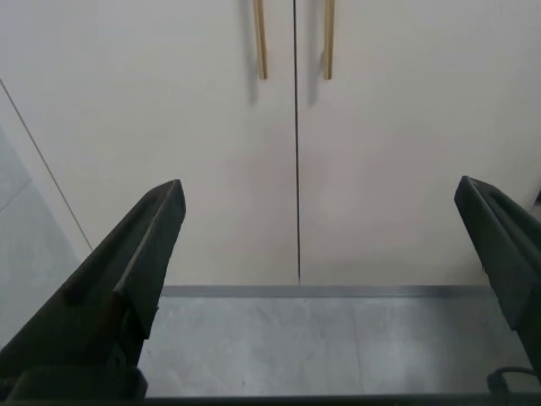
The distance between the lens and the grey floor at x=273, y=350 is 777 mm.
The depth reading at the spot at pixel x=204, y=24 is 458 mm.
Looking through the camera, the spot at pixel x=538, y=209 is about 602 mm away.
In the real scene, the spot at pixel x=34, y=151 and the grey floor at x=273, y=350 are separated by 569 mm, point to point.
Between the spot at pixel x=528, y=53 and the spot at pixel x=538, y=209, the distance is 286 mm.
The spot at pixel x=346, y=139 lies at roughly 544 mm from the camera.
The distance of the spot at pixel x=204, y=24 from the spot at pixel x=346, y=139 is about 244 mm.
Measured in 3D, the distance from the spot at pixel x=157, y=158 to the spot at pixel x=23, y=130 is 198 mm.
